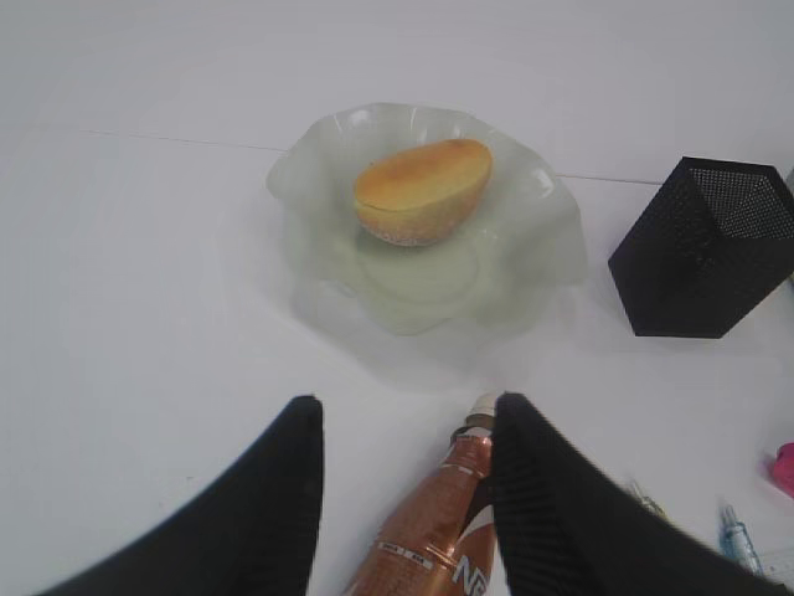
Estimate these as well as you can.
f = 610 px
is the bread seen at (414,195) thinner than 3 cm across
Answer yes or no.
no

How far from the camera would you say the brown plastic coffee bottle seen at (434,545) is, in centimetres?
26.9

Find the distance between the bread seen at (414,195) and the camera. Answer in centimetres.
40.5

